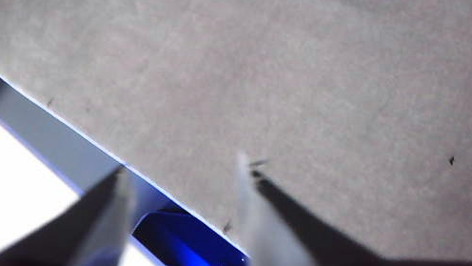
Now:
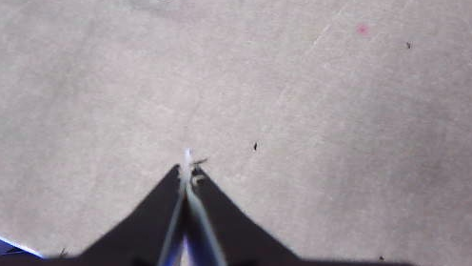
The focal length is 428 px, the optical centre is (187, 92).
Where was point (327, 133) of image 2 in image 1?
out of view
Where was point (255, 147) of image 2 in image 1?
[451, 161]
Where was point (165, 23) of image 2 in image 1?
[356, 13]
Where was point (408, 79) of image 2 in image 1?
out of view
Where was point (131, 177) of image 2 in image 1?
[302, 168]
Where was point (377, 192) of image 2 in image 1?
out of view
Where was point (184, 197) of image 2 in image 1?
on the gripper
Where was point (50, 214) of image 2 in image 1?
[219, 188]
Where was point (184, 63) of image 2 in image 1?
[374, 58]
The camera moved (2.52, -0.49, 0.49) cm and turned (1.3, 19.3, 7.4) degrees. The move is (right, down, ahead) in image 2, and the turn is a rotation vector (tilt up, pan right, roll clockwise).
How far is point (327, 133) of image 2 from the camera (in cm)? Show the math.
Match in image 1: out of view, so can't triangulate
Depth by eye ≈ 32.9 cm
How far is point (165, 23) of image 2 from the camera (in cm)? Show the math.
Match in image 1: (356, 13)
Lens distortion: small
Corrected for the turn = (356, 13) rotated by (-1.3, -19.3, -7.4) degrees = (194, 17)
Disparity in x = 194 - 165 = 29 px
Pixels from centre = 194 - 187 = 7 px
Depth = (focal length × move right - pixels from centre × move ahead) / disparity = (428 × 2.52 - 7 × 0.49) / 29 = (1078.56 - 3.43) / 29 = 1075.13 / 29 = 37.1 cm
